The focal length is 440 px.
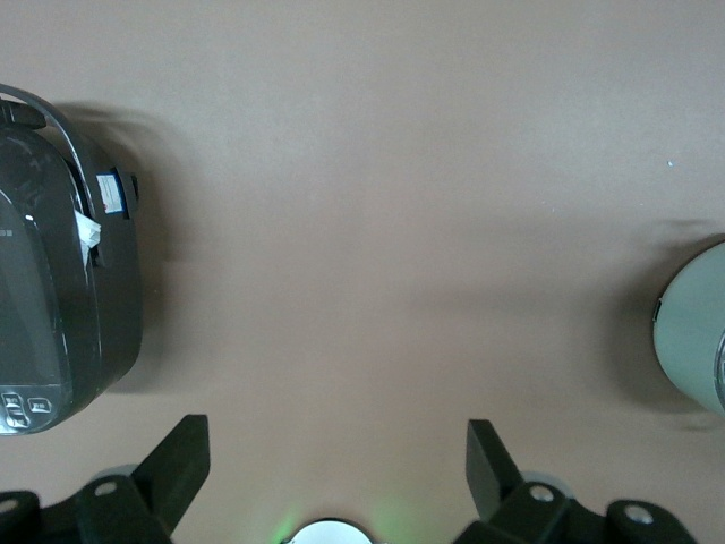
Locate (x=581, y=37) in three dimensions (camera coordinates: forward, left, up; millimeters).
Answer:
(541, -268, 297)

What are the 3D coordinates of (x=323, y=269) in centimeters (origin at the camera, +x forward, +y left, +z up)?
(61.8, 6.0, 1.1)

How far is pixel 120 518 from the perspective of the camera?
91mm

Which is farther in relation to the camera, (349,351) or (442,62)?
(349,351)

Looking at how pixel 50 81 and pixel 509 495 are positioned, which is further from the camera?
pixel 50 81

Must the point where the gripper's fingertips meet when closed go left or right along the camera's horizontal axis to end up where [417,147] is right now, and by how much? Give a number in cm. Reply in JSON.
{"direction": "right", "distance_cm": 7.8}

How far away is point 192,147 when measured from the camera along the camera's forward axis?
58.7 centimetres

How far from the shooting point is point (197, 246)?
0.618m

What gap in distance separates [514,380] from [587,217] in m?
0.253

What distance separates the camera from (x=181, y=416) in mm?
681

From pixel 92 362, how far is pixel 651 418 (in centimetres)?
76.6

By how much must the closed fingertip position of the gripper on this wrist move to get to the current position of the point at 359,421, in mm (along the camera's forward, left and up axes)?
(507, -1, -158)

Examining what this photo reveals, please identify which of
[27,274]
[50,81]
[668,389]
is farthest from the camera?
[668,389]

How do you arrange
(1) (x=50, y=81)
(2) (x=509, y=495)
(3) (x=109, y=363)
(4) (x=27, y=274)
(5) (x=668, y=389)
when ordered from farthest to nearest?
(5) (x=668, y=389) > (1) (x=50, y=81) > (3) (x=109, y=363) > (4) (x=27, y=274) > (2) (x=509, y=495)

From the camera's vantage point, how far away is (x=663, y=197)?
58.2 centimetres

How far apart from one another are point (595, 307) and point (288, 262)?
1.439ft

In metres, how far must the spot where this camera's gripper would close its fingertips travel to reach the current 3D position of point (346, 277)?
0.460

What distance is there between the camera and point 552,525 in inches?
3.70

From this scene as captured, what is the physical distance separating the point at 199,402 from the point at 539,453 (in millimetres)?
530

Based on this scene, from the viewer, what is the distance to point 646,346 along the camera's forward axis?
628 mm

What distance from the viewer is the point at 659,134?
56.4 centimetres

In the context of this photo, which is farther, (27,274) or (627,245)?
(627,245)

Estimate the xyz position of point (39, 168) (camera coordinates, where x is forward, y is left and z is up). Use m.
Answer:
(0.447, 0.336, 0.112)

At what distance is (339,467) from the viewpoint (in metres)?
0.691

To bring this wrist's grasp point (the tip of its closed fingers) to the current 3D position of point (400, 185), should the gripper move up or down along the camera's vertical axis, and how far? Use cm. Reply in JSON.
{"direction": "up", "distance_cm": 18.5}

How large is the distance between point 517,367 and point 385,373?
19.3 centimetres

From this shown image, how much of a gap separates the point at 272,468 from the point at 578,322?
0.517 metres
